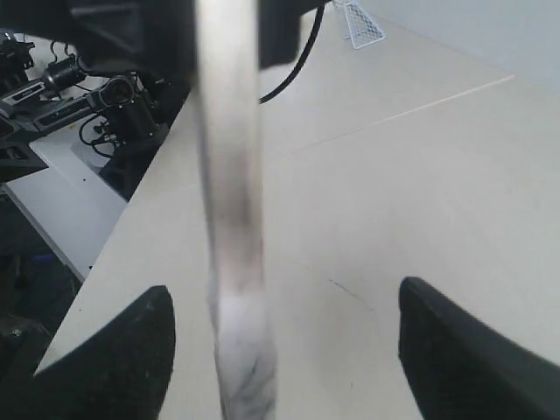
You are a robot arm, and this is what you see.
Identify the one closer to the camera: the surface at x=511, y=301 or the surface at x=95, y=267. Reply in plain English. In this photo, of the surface at x=511, y=301 and the surface at x=95, y=267, the one closer to the camera is the surface at x=511, y=301.
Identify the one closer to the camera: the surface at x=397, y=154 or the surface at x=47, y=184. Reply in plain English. In this photo, of the surface at x=397, y=154 and the surface at x=47, y=184, the one closer to the camera is the surface at x=397, y=154.
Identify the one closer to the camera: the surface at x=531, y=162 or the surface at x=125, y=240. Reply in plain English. In this photo, of the surface at x=531, y=162 and the surface at x=125, y=240, the one closer to the camera is the surface at x=531, y=162.
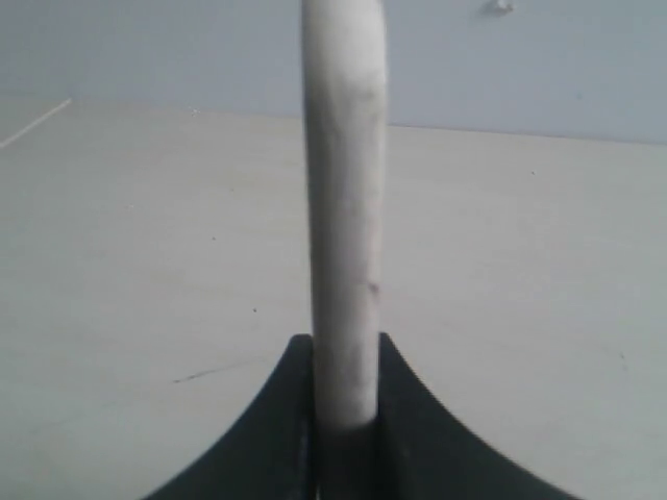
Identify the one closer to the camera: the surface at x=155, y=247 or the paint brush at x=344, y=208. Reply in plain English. In this photo, of the surface at x=155, y=247 and the paint brush at x=344, y=208, the one closer to the camera is the paint brush at x=344, y=208.
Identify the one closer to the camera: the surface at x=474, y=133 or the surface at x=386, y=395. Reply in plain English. In this photo, of the surface at x=474, y=133 and the surface at x=386, y=395, the one closer to the camera is the surface at x=386, y=395.
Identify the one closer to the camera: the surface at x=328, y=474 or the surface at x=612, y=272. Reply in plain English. In this photo, of the surface at x=328, y=474 and the surface at x=612, y=272, the one closer to the camera is the surface at x=328, y=474.
